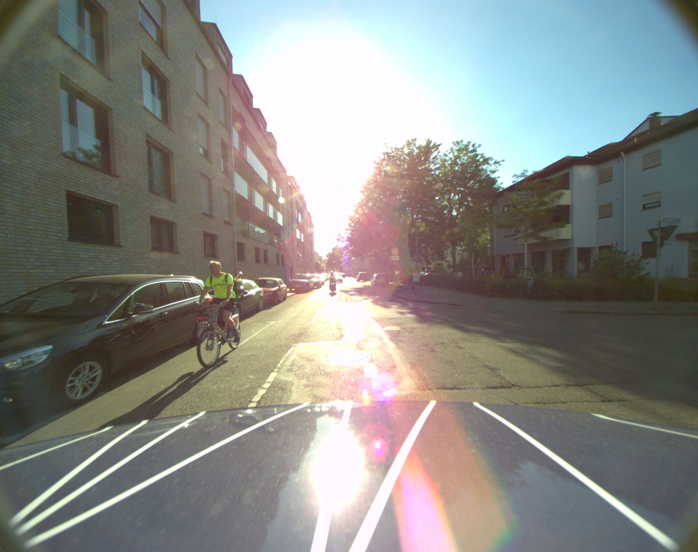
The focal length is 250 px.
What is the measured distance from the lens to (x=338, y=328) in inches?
297

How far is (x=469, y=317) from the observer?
778 centimetres

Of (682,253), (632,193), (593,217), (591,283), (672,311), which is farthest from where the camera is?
(593,217)

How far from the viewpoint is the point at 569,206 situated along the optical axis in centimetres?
2123

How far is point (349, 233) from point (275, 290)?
24081mm

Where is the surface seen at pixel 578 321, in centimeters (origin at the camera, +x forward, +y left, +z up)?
(690, -642, -121)

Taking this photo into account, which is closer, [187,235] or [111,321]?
[111,321]

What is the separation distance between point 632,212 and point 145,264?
95.7 feet

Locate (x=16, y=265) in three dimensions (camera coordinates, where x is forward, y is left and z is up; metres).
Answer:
(5.20, 7.08, 0.27)

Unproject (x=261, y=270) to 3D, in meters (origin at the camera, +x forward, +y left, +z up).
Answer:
(20.41, 7.38, 0.71)

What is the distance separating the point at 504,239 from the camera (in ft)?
88.9

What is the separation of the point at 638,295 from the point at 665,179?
13.0m

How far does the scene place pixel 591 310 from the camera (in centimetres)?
808

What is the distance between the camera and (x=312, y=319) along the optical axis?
9.02m

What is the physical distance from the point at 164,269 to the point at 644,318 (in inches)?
627

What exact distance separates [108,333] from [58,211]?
500 cm

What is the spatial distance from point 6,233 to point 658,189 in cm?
3004

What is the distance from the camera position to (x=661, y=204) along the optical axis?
16.1m

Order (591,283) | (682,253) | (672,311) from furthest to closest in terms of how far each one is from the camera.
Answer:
(682,253)
(591,283)
(672,311)

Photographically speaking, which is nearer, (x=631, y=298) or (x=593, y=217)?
(x=631, y=298)

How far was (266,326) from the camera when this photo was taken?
8133 mm

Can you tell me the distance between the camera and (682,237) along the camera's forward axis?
15.2 metres

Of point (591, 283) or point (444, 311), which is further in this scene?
point (591, 283)
